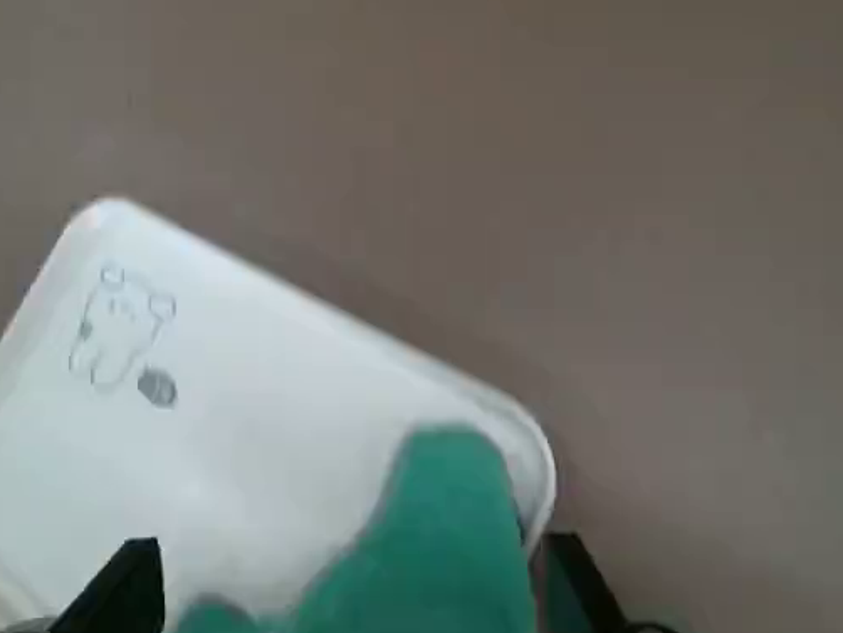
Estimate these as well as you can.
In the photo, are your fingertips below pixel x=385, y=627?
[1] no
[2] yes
1
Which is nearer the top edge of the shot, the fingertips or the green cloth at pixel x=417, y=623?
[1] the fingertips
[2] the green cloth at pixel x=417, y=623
1
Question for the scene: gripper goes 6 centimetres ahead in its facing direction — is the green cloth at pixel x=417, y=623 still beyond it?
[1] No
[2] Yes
2
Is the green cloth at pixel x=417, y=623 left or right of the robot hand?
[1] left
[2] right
2
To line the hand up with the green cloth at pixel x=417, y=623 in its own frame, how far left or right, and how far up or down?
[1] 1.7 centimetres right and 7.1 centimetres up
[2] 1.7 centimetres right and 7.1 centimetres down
2
